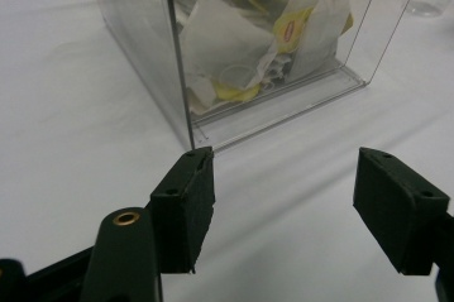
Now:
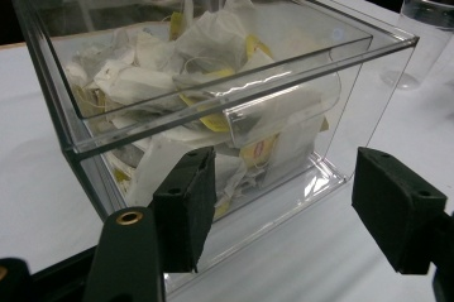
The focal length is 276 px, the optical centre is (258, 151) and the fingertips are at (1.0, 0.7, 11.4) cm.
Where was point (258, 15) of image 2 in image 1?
out of view
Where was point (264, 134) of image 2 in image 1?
[295, 12]
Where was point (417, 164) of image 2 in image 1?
[434, 78]
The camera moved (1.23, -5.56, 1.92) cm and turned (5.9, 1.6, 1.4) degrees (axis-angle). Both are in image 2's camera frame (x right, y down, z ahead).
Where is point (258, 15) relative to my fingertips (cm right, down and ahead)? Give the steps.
In image 1: out of view, so can't triangulate
Depth by eye ≈ 21.6 cm
Right of the camera ≈ 0.0 cm
Down from the camera ≈ -10.8 cm
Offset = (right, down, depth) − fingertips = (0.0, -10.8, 21.6) − (1.0, 0.7, 11.4) = (-1.0, -11.5, 10.2) cm
Would closing now pinch that exact spot? no
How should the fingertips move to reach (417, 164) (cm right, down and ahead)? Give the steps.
In image 1: (434, 78)
Lens distortion: small
Corrected for the turn = (434, 78) rotated by (-5.9, -1.6, -1.4) degrees = (418, 105)
Shift in y = 105 − 164 = -59 px
Pixels from centre = 105 − 151 = -46 px
Depth = (focal length × move down − pixels from centre × move ahead) ÷ shift = (276 × (-5.56) − (-46) × 1.92) ÷ (-59) = (-1534.56 − (-88.32)) ÷ (-59) = -1446.24 ÷ (-59) = 24.5 cm
Right of the camera ≈ 14.4 cm
Down from the camera ≈ 1.2 cm
Offset = (right, down, depth) − fingertips = (14.4, 1.2, 24.5) − (1.0, 0.7, 11.4) = (13.4, 0.5, 13.1) cm
Would closing now pinch that exact spot? no
